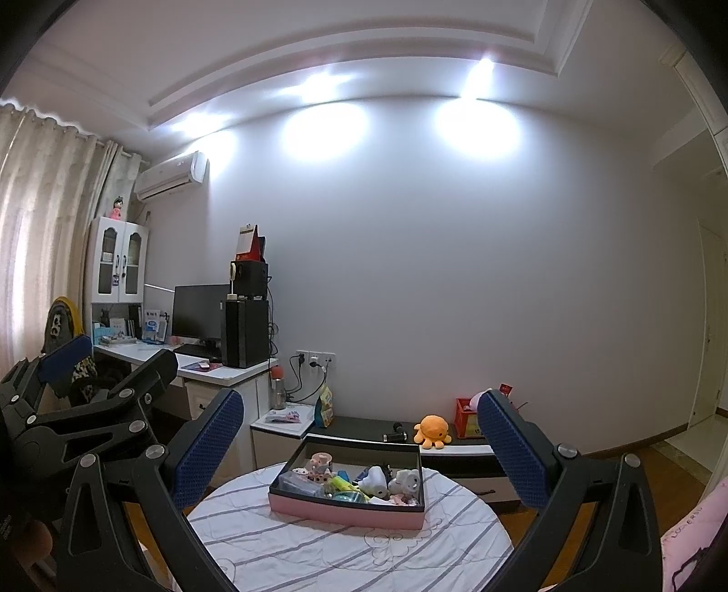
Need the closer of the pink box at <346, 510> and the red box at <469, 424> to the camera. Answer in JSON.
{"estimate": "pink box"}
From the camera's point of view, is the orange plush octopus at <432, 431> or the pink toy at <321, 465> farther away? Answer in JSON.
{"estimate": "orange plush octopus"}
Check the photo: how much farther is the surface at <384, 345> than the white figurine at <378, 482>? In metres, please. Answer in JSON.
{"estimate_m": 1.13}
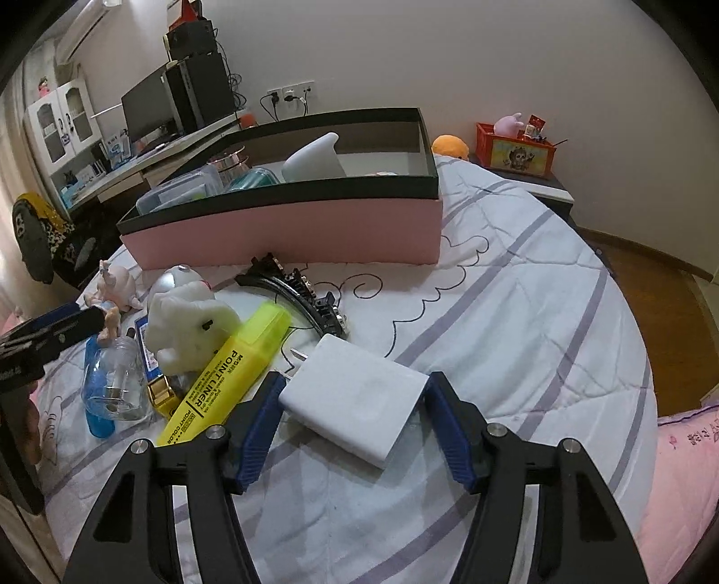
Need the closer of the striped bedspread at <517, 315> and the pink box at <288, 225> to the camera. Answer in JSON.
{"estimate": "striped bedspread"}
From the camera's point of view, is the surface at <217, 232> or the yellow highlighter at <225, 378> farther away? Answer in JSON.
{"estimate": "surface at <217, 232>"}
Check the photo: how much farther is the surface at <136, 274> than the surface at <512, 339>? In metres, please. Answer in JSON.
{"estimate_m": 0.10}
